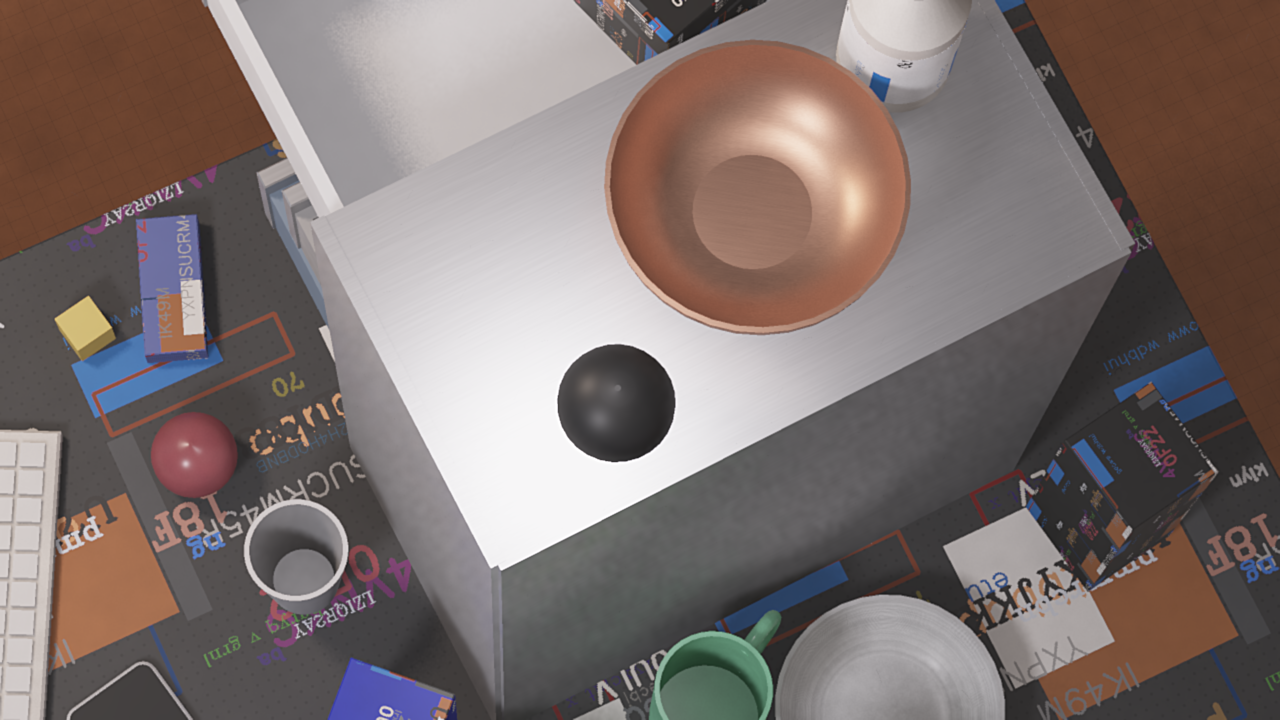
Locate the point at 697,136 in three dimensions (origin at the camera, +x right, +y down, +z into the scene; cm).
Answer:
(3.1, -12.2, 205.9)

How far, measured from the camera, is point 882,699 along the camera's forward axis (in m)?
2.503

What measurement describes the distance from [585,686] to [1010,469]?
32.3 centimetres

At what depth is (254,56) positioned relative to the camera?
2101 mm

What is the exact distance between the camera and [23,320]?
2.557 meters

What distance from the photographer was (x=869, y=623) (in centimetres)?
250.2

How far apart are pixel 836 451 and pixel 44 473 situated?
619mm

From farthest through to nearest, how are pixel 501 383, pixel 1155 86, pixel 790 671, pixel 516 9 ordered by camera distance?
pixel 1155 86 → pixel 790 671 → pixel 516 9 → pixel 501 383

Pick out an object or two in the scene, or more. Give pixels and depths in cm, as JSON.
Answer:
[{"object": "ball", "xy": [616, 403], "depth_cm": 196.3}, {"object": "bowl", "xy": [757, 187], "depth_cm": 205.8}]

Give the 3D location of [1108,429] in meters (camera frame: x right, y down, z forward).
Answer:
(0.294, 0.044, 2.365)

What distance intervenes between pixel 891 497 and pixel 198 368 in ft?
1.606

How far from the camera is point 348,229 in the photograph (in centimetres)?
204.9

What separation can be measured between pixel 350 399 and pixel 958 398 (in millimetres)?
396

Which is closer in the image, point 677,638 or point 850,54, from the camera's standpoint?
point 850,54

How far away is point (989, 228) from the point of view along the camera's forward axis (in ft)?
6.759

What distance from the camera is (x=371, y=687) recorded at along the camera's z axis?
233.1cm

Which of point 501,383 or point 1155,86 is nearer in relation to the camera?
point 501,383

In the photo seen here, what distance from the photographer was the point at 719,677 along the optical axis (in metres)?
2.503
